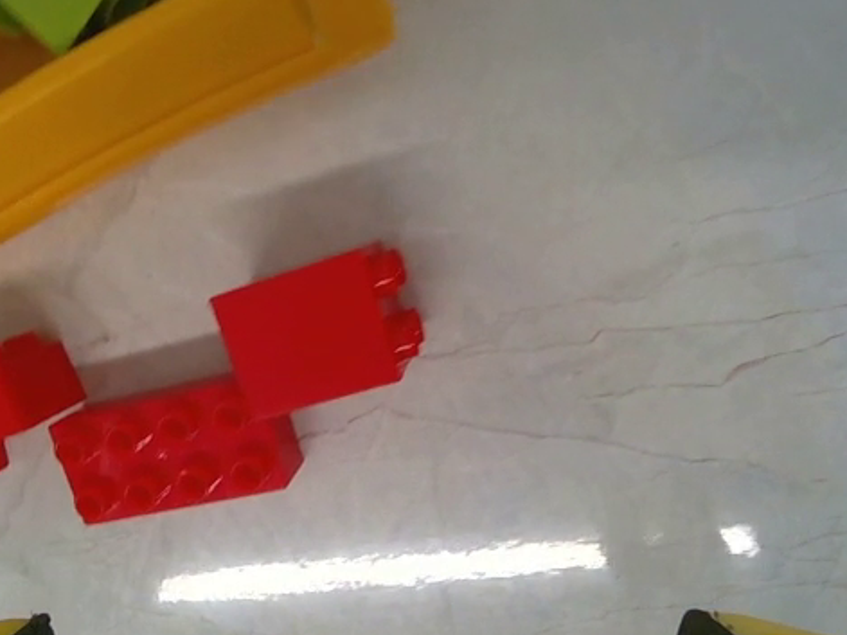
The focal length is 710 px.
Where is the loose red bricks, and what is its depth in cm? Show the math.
Location: (173, 448)
Opposite edges: (63, 470), (292, 424)
Apparent span = √((292 - 63)² + (470 - 424)²) = 234 px
True span ≈ 6.6 cm
Distance = focal length · true span / apparent span = 710 · 6.6 / 234 = 20.0 cm
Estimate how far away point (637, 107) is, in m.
0.17
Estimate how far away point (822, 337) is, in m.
0.17
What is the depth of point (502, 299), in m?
0.18
